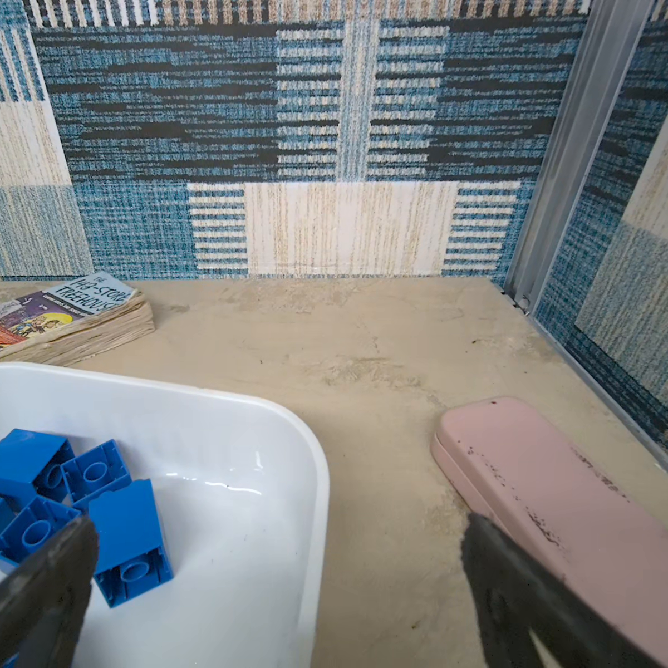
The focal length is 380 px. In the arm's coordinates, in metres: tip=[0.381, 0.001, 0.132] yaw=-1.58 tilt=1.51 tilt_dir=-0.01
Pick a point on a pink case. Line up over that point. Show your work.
Pink case: pixel (590, 521)
Where the gripper would land: (285, 642)
Gap right in the image: about 0.153 m
Gap up in the image: about 0.062 m
Image right, in the arm's axes = (cos(yaw), sin(yaw)) = (cos(-1.58), sin(-1.58)) = (-0.009, -1.000)
Image up, in the arm's axes = (-sin(yaw), cos(yaw)) = (1.000, -0.009)
Move = gap right * image right + gap up * image up = 0.153 * (-0.009, -1.000) + 0.062 * (1.000, -0.009) = (0.061, -0.154) m
New position = tip + move = (0.381, 0.001) + (0.061, -0.154) = (0.442, -0.153) m
Length of the move = sqrt(0.061^2 + (-0.154)^2) = 0.166 m
Lined up before the move (within 0.02 m)? 0.166 >= 0.02, so no
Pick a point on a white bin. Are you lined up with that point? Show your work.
White bin: pixel (244, 521)
Where the gripper would land: (285, 642)
Gap right in the image: about -0.024 m
Gap up in the image: about 0.080 m
Image right, in the arm's axes = (cos(yaw), sin(yaw)) = (cos(-1.58), sin(-1.58)) = (-0.009, -1.000)
Image up, in the arm's axes = (-sin(yaw), cos(yaw)) = (1.000, -0.009)
Move = gap right * image right + gap up * image up = -0.024 * (-0.009, -1.000) + 0.080 * (1.000, -0.009) = (0.080, 0.023) m
New position = tip + move = (0.381, 0.001) + (0.080, 0.023) = (0.461, 0.024) m
Length of the move = sqrt(0.080^2 + 0.023^2) = 0.083 m
Lined up (within 0.02 m)? 0.083 >= 0.02, so no
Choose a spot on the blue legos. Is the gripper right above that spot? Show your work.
Blue legos: pixel (128, 526)
Where the gripper would land: (285, 642)
Gap right in the image: about -0.078 m
Gap up in the image: about 0.058 m
Image right, in the arm's axes = (cos(yaw), sin(yaw)) = (cos(-1.58), sin(-1.58)) = (-0.009, -1.000)
Image up, in the arm's axes = (-sin(yaw), cos(yaw)) = (1.000, -0.009)
Move = gap right * image right + gap up * image up = -0.078 * (-0.009, -1.000) + 0.058 * (1.000, -0.009) = (0.059, 0.077) m
New position = tip + move = (0.381, 0.001) + (0.059, 0.077) = (0.440, 0.078) m
Length of the move = sqrt(0.059^2 + 0.077^2) = 0.097 m
Lined up (within 0.02 m)? 0.097 >= 0.02, so no
